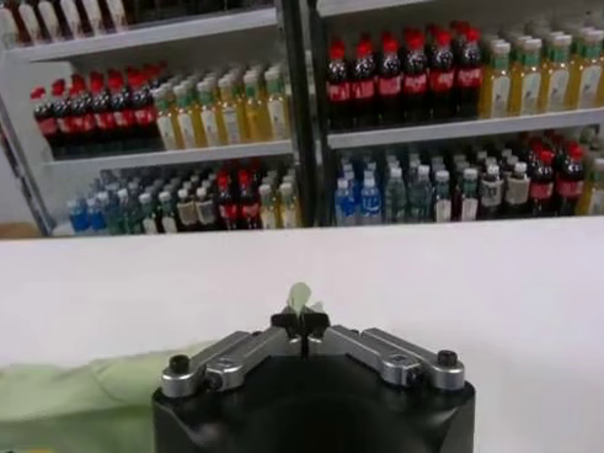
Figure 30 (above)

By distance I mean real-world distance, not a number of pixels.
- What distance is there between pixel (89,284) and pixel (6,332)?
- 10.0 centimetres.
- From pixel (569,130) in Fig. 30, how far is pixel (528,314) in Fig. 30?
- 120.7 centimetres.
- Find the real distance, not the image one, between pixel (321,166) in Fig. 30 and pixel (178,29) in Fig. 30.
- 55.4 centimetres.
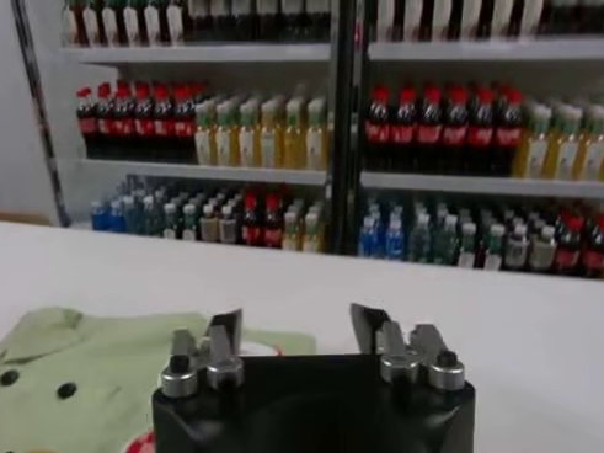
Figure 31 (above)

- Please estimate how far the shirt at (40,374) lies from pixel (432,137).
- 109.9 centimetres.
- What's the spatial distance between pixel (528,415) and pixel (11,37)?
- 250.2 centimetres.
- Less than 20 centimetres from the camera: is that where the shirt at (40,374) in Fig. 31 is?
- No.
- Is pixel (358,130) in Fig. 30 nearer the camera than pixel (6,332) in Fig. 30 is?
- No.
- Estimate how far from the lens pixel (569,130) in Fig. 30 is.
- 132.1 centimetres.
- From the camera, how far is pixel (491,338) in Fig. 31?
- 41.0 centimetres.
